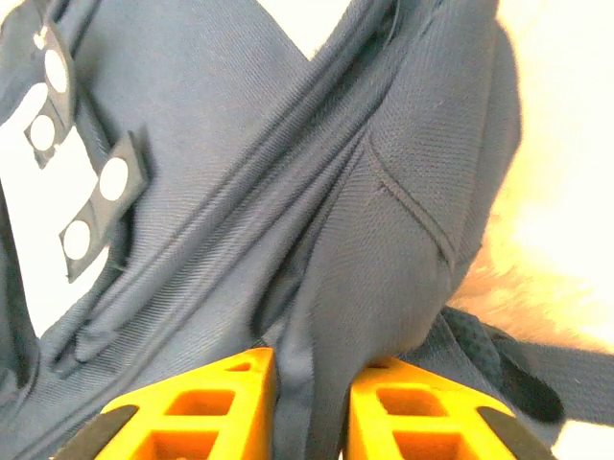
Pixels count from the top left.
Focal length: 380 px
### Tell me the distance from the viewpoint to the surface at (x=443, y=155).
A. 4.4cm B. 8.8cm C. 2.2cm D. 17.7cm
B. 8.8cm

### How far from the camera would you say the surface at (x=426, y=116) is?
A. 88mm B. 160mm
A. 88mm

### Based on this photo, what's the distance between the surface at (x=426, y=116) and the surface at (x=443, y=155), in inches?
0.4in

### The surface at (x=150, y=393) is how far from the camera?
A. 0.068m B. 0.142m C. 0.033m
A. 0.068m

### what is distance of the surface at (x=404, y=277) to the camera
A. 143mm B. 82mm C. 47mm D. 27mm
B. 82mm

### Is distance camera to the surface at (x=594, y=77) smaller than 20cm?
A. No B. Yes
B. Yes

